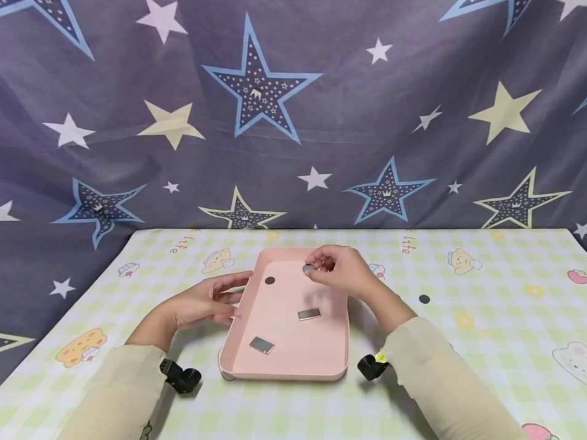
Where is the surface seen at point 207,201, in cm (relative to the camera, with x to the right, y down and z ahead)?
(-18.8, -4.6, 70.8)

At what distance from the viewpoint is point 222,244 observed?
71.8 centimetres

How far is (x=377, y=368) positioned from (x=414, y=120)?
414mm

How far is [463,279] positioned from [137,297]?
62.6 cm

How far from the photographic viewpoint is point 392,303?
0.389 m

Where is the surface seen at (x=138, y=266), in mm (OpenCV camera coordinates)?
(-326, 109, 698)

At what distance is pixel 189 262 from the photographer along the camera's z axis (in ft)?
2.248

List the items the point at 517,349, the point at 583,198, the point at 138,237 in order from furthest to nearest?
the point at 138,237
the point at 583,198
the point at 517,349

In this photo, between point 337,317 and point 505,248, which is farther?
point 505,248

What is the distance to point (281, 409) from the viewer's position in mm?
412

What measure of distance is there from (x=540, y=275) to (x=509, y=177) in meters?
0.221

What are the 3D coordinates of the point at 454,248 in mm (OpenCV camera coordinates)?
(351, 70, 611)

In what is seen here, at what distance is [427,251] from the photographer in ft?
2.015

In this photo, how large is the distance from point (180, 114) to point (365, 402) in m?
0.603

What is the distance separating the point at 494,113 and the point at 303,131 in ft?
1.107

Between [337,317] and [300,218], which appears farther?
[300,218]

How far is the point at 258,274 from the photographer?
1.948 feet

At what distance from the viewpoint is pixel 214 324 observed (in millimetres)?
538

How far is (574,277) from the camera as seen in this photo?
1.636 feet

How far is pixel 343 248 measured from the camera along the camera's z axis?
0.453 metres

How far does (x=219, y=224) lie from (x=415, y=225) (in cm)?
46.7

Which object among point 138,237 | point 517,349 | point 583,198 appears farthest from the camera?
point 138,237
